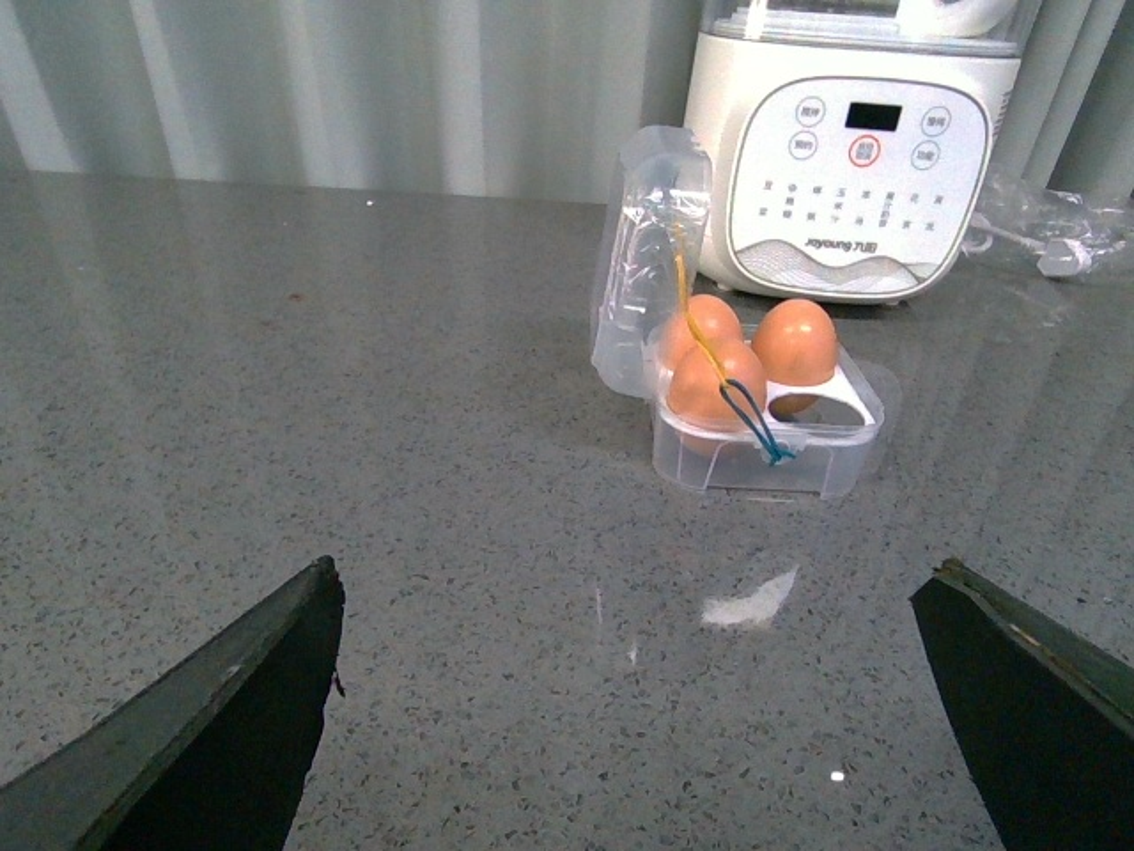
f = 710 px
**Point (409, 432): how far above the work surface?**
0.0 cm

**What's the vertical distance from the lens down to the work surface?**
18.9 cm

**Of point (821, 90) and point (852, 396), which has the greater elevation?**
point (821, 90)

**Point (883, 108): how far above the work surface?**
14.0 cm

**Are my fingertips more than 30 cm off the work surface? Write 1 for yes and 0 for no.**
0

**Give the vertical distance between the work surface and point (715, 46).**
16.3 cm

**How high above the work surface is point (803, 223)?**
6.8 cm

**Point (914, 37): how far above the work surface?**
17.6 cm

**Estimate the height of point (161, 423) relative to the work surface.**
0.0 cm

